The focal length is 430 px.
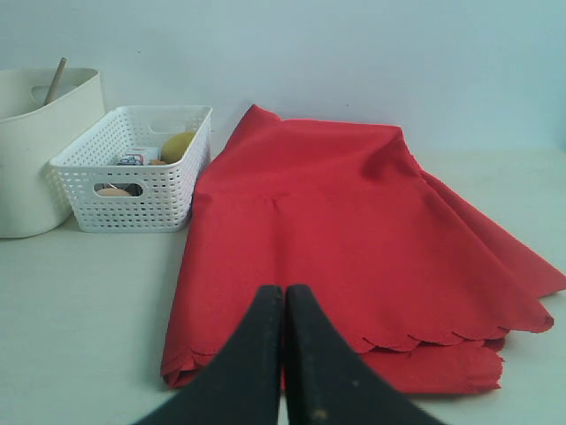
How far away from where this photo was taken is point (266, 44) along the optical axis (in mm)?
617

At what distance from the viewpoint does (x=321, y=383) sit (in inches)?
2.82

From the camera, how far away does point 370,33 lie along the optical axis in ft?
1.985

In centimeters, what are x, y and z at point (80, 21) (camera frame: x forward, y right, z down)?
(61.0, -27.8, -24.0)

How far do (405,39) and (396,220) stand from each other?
0.894ft

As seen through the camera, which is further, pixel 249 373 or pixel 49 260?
pixel 49 260

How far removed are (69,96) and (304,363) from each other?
0.531 meters

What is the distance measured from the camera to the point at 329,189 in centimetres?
56.8

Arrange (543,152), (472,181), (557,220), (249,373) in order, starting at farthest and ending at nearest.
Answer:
(543,152), (472,181), (557,220), (249,373)

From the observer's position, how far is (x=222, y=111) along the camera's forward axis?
0.667m

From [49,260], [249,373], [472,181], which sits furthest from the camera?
[472,181]

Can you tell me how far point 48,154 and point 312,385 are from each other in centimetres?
49.8

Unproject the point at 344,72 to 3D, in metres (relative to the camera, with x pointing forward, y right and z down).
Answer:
(0.633, 0.092, -0.177)

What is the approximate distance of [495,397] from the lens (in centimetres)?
31.6

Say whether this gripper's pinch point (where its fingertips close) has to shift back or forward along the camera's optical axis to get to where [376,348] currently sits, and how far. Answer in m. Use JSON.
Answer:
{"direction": "forward", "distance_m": 0.226}

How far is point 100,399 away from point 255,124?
370 mm

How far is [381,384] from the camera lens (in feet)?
0.237

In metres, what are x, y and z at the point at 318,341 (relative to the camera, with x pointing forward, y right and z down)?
(0.086, 0.007, 0.029)

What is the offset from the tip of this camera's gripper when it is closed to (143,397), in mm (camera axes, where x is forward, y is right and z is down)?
(199, -101, 114)

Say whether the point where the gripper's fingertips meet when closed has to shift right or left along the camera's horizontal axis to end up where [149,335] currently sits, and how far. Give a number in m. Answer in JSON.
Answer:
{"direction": "left", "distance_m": 0.113}

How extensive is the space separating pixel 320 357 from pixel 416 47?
0.610 m

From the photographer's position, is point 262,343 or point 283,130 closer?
point 262,343

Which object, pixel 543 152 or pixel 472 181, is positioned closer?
pixel 472 181

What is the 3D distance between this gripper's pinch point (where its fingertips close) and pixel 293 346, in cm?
2.8

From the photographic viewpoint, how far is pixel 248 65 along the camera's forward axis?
632 mm

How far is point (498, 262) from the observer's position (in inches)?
15.72

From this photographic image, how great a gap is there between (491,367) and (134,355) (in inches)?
10.73
